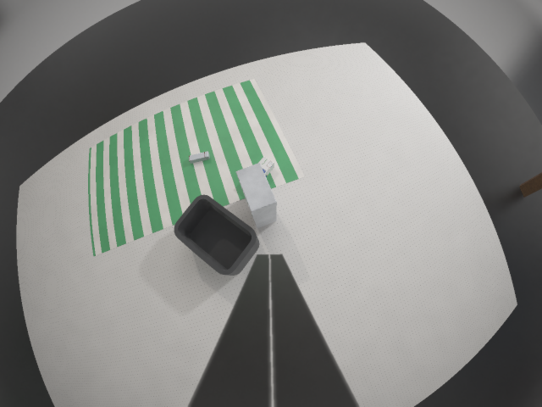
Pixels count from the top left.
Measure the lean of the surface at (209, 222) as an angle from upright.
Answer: Approximately 90 deg
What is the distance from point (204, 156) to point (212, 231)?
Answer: Approximately 18.4 centimetres
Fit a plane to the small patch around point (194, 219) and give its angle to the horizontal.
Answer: Approximately 90 deg
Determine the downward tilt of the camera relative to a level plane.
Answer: Approximately 72 deg
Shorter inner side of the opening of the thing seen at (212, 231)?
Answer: Approximately 8.4 centimetres
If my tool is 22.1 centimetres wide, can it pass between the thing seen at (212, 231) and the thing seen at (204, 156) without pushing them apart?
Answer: No
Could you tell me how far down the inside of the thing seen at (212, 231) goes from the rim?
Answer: Approximately 7.1 centimetres
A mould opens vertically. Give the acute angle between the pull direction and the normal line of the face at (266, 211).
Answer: Approximately 90 deg
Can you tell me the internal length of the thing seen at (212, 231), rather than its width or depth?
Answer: Approximately 12.9 centimetres
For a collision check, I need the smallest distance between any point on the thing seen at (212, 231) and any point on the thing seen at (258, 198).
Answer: Approximately 1.5 centimetres
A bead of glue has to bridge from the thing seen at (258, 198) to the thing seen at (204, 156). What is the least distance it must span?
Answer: Approximately 13.5 centimetres
